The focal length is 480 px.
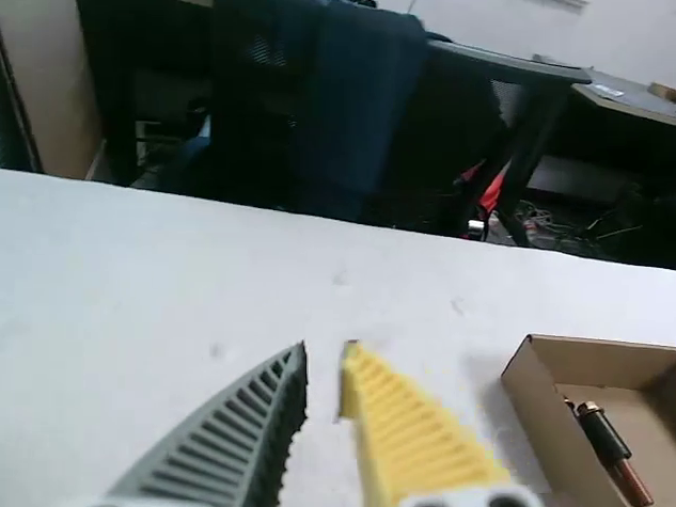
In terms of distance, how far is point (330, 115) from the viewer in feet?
1.701

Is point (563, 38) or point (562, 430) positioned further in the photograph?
point (563, 38)

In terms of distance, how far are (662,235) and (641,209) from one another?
1.777ft

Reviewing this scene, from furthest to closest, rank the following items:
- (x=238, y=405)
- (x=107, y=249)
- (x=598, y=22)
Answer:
(x=598, y=22) > (x=107, y=249) > (x=238, y=405)

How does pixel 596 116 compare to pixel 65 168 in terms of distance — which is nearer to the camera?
pixel 65 168

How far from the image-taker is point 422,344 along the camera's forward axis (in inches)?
15.78

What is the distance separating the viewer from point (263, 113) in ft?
1.848

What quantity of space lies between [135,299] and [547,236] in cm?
229.1

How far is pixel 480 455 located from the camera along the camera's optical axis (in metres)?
0.088

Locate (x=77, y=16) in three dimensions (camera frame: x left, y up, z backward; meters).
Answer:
(0.701, 0.638, -1.306)

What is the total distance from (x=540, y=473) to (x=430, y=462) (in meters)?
0.288

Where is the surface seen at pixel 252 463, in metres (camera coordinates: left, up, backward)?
(0.015, -0.038, -0.087)

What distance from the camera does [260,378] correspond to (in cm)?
11.3

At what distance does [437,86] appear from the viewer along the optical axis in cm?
58.7

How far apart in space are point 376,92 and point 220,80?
0.207 meters

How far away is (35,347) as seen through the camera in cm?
32.3

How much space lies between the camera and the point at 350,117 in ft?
1.706

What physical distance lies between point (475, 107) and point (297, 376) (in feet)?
1.989

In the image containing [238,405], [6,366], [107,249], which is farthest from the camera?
[107,249]

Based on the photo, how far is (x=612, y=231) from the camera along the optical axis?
2384mm

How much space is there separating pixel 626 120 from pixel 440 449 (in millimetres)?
2566

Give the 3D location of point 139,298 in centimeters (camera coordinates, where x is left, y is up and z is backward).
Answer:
(15.5, -3.5, -37.8)

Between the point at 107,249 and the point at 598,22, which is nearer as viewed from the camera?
the point at 107,249
